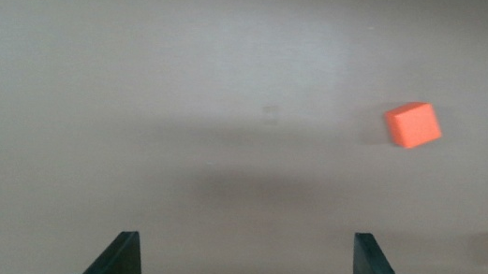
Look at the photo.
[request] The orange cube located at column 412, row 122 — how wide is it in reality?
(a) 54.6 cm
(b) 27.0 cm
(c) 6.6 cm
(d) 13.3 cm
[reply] (c) 6.6 cm
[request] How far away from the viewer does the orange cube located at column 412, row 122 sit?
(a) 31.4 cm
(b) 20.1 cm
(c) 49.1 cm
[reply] (c) 49.1 cm
